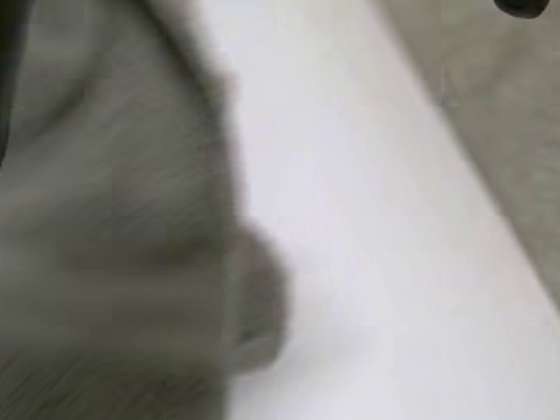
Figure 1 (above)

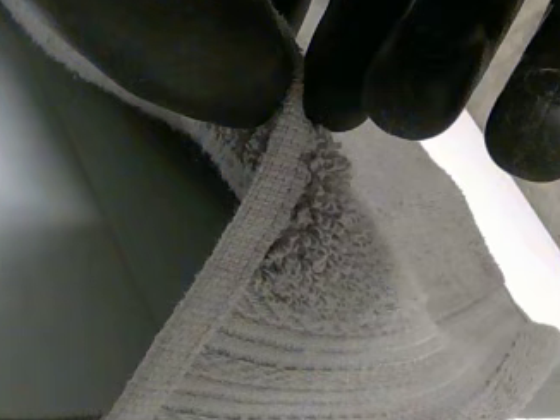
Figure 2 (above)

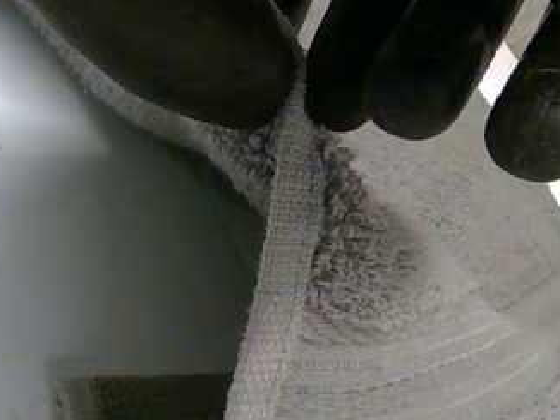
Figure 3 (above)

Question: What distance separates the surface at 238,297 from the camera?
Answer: About 19.6 centimeters.

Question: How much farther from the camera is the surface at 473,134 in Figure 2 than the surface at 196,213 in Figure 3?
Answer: 47.4 centimeters.

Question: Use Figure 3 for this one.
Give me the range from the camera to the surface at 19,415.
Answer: About 14.2 centimeters.

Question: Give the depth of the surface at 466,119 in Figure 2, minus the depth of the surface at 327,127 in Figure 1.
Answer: 19.1 centimeters.

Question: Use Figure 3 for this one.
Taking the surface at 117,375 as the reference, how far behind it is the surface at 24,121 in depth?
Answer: About 2.6 centimeters.

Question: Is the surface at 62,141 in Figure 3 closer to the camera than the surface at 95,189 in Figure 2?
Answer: Yes.

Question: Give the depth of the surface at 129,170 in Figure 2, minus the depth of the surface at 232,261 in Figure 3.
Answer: 4.7 centimeters.

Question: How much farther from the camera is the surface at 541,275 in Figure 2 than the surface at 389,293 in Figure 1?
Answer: 13.9 centimeters.

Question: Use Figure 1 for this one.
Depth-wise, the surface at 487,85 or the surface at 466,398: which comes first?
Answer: The surface at 466,398.

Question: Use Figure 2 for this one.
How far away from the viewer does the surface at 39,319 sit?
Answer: About 19.3 centimeters.

